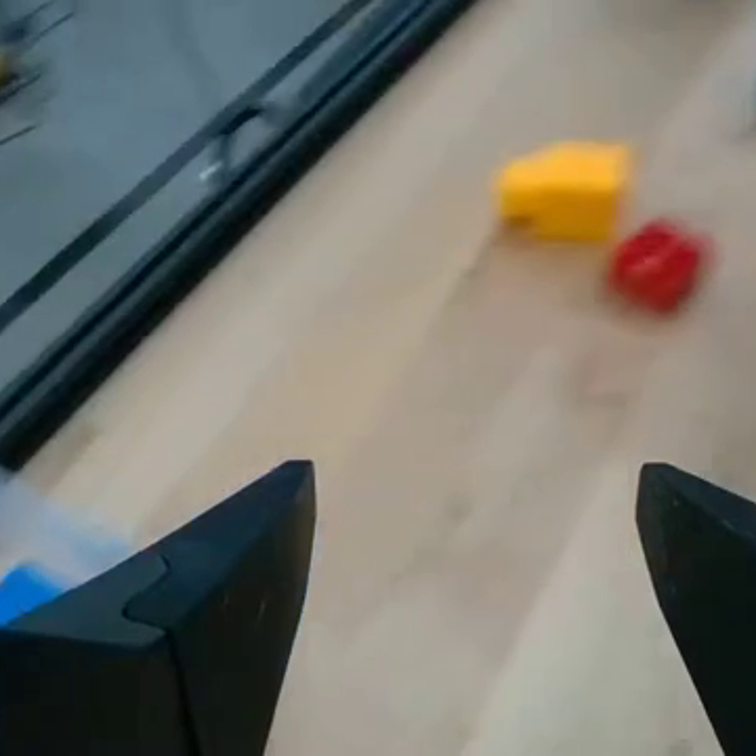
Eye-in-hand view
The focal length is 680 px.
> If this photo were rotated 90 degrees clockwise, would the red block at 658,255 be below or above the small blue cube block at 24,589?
below
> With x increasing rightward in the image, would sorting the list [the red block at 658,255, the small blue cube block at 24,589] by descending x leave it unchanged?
yes
